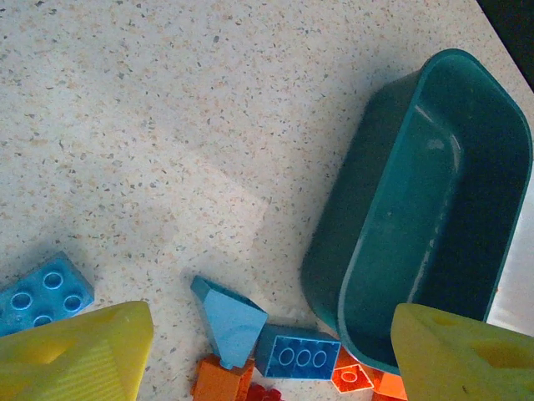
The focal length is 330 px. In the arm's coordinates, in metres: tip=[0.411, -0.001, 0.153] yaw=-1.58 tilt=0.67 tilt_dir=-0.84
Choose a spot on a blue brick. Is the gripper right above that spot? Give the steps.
Blue brick: pixel (289, 352)
Going straight down, the gripper lands at: (166, 245)
Offset right in the image ≈ 0.085 m
Offset up in the image ≈ -0.086 m
Image right, in the arm's axes = (cos(yaw), sin(yaw)) = (cos(-1.58), sin(-1.58)) = (-0.009, -1.000)
Image up, in the arm's axes = (-sin(yaw), cos(yaw)) = (1.000, -0.009)
Move = offset right × image right + offset up × image up = 0.085 × (-0.009, -1.000) + (-0.086) × (1.000, -0.009) = (-0.087, -0.084) m
New position = tip + move = (0.411, -0.001) + (-0.087, -0.084) = (0.324, -0.085) m
Length of the move = √((-0.087)² + (-0.084)²) = 0.121 m
Lined up (within 0.02 m)? 0.121 ≥ 0.02, so no
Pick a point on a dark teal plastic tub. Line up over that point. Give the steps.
Dark teal plastic tub: pixel (415, 225)
Going straight down, the gripper lands at: (166, 245)
Offset right in the image ≈ 0.237 m
Offset up in the image ≈ -0.001 m
Image right, in the arm's axes = (cos(yaw), sin(yaw)) = (cos(-1.58), sin(-1.58)) = (-0.009, -1.000)
Image up, in the arm's axes = (-sin(yaw), cos(yaw)) = (1.000, -0.009)
Move = offset right × image right + offset up × image up = 0.237 × (-0.009, -1.000) + (-0.001) × (1.000, -0.009) = (-0.003, -0.237) m
New position = tip + move = (0.411, -0.001) + (-0.003, -0.237) = (0.408, -0.238) m
Length of the move = √((-0.003)² + (-0.237)²) = 0.237 m
Lined up already (within 0.02 m)? 0.237 ≥ 0.02, so no
